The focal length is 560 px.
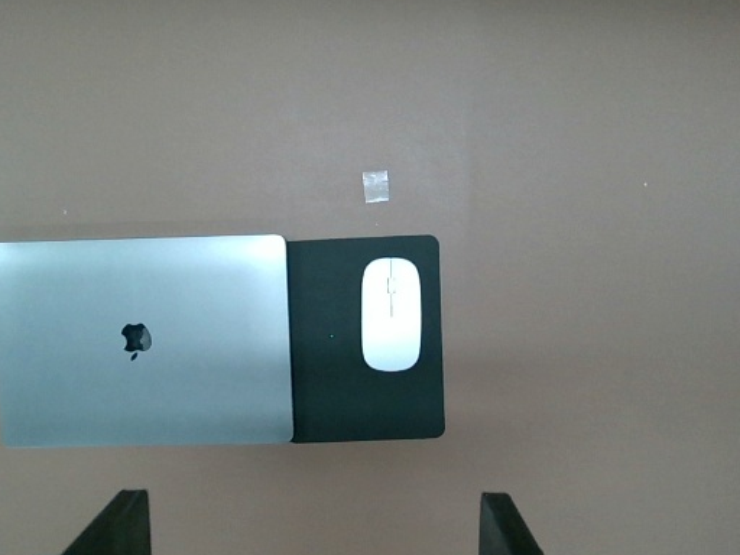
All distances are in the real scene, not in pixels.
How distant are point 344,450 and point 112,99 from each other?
1.389 feet

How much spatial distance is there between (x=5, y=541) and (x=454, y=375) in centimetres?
50.8

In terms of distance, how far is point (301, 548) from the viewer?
57.4 cm

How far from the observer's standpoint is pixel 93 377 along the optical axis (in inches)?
21.67

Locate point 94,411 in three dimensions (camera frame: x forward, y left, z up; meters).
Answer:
(0.553, 0.280, -0.136)

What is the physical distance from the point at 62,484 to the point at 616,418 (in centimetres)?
57.8

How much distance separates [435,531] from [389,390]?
0.16m

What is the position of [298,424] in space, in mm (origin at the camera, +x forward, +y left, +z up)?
(565, 73, -150)

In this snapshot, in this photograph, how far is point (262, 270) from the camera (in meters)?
0.55

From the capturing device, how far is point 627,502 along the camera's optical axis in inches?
22.63

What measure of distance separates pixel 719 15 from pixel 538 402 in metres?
0.41

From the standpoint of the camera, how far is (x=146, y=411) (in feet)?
1.81

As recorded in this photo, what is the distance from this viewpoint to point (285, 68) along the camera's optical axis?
0.55 m

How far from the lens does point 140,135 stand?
552 mm

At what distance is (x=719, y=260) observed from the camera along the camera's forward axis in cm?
56.4

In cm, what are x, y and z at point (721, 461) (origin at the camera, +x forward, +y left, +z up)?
(57.3, -35.9, -18.8)

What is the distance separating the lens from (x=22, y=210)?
21.82 inches

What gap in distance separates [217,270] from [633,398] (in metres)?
0.44
